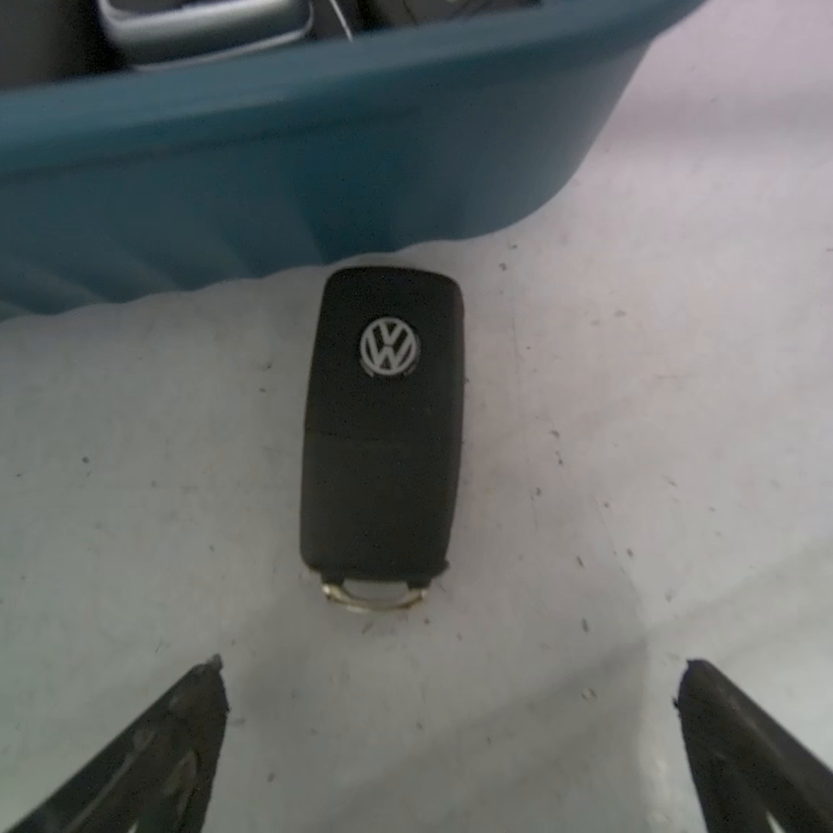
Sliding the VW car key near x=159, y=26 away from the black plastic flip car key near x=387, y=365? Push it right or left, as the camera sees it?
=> Left
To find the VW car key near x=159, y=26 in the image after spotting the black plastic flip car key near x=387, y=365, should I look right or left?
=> Left
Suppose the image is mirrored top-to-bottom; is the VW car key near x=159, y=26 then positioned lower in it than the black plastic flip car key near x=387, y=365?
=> Yes
